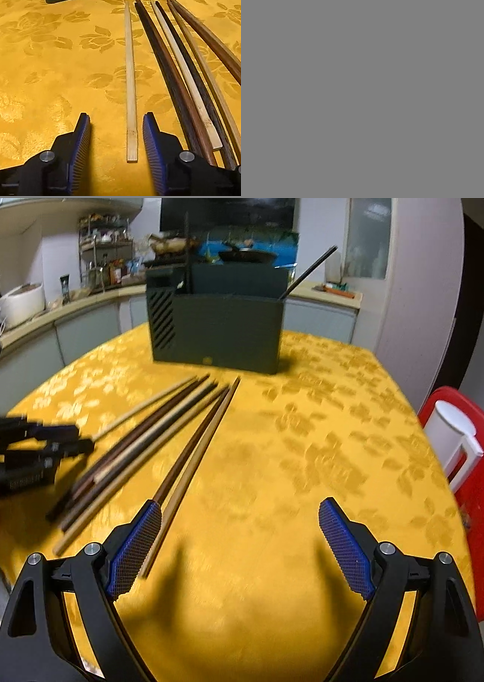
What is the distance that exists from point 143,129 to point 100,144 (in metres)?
0.029

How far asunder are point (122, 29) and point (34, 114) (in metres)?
0.122

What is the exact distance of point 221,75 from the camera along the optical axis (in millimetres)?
161

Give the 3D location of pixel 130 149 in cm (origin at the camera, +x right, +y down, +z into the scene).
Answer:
(0.6, 3.2, 12.2)

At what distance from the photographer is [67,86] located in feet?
0.503

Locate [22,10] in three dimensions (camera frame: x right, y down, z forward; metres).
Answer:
(-0.136, -0.116, 0.231)

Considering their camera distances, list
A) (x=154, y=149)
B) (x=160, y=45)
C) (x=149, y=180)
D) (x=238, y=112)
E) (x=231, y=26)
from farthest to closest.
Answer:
(x=231, y=26), (x=160, y=45), (x=238, y=112), (x=149, y=180), (x=154, y=149)

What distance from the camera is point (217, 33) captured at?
0.197 metres

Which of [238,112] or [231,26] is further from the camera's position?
[231,26]

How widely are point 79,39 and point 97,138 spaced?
107 millimetres

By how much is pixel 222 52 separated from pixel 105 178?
15.5 centimetres

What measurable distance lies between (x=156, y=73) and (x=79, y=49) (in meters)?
0.075

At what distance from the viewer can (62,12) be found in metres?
0.222

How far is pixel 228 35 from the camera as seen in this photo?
7.74 inches

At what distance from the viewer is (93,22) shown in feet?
0.682

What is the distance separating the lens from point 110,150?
0.124 meters

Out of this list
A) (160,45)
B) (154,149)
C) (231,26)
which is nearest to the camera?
(154,149)

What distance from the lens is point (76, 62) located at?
170mm

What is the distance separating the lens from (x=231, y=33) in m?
0.199

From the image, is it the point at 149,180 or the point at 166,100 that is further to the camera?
the point at 166,100

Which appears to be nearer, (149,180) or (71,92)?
(149,180)

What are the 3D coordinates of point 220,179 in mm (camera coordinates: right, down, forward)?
(39, 33, 67)

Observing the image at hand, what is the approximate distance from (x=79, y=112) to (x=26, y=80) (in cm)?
5.9
